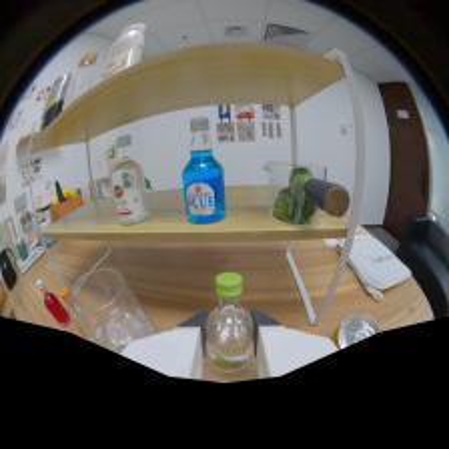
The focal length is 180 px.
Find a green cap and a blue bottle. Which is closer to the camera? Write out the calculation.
Green cap: pixel (229, 285), depth ~ 10.0 cm
Blue bottle: pixel (203, 179), depth ~ 14.6 cm
Comparison: 10.0 < 14.6
Closer: green cap
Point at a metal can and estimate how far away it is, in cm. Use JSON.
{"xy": [355, 327], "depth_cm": 9.7}
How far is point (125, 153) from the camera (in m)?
0.153
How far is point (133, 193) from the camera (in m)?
0.161
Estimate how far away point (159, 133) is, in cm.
173.8
